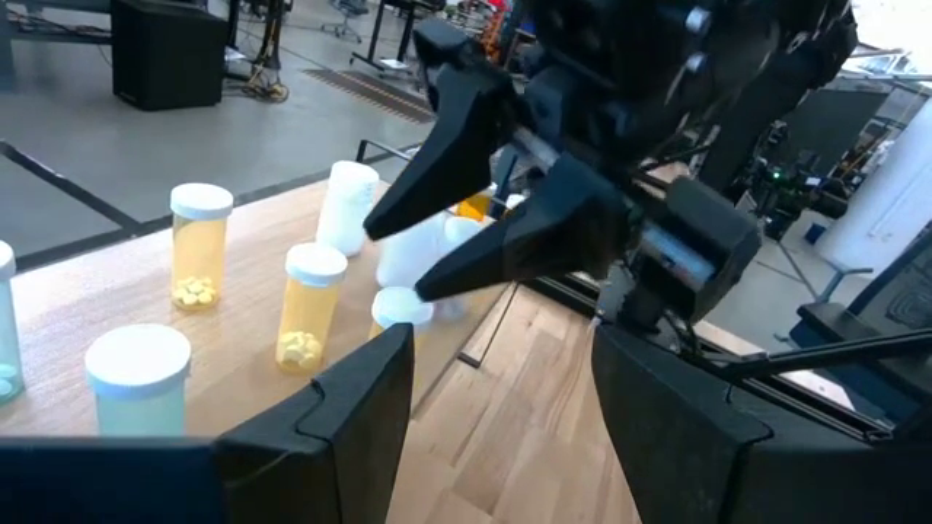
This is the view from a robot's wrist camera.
Input: Explaining to a person looking back at the camera: is the yellow medicine bottle at [399, 307] on their left or right relative to the white cap at [137, 358]?
Output: Left.
Input: If the yellow pill bottle at [315, 262] and the white cap at [137, 358] were accidentally swapped, on which side of the white cap at [137, 358] would the yellow pill bottle at [315, 262] then be, left or right?
Output: Left.
Input: If the yellow pill bottle at [315, 262] were pushed directly toward the centre of the photo, which way would it move in the image, right or left?
Output: Right.
Input: Is it correct to say that the white cap at [137, 358] sits nearer to the camera than the yellow medicine bottle at [399, 307]?
Output: Yes.
Input: Suppose a laser rangefinder on the camera measures both. Which reflection returns later, the yellow pill bottle at [315, 262] or the white cap at [137, 358]?
Output: The yellow pill bottle.
